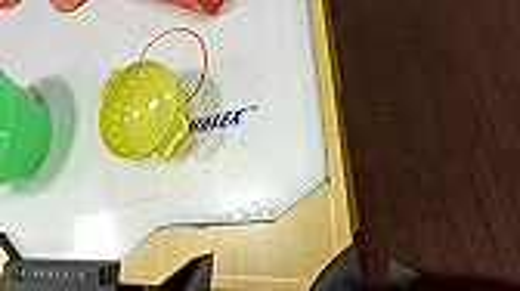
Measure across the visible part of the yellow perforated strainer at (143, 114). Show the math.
Physical size ~ 11.7 cm
Endpoints: (143, 60), (143, 156)
Apparent size = 156 - 60 = 96 px
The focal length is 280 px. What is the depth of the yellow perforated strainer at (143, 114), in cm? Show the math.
Depth = focal length * physical size / apparent size = 280 * 11.7 / 96 = 34.1 cm
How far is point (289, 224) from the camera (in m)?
0.259
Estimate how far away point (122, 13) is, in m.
0.453
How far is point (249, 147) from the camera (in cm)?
31.1
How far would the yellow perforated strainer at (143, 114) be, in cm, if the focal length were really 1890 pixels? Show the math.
Depth = focal length * physical size / apparent size = 1890 * 11.7 / 96 = 230.3 cm
